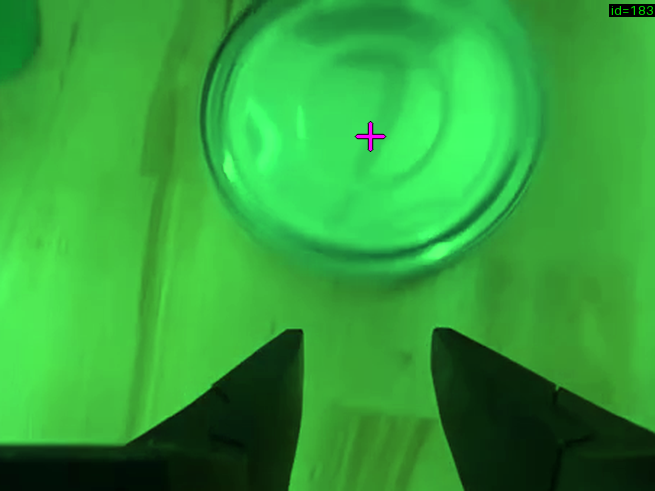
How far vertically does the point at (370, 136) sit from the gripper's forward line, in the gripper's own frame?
4.5 cm up
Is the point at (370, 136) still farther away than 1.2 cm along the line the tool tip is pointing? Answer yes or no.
yes
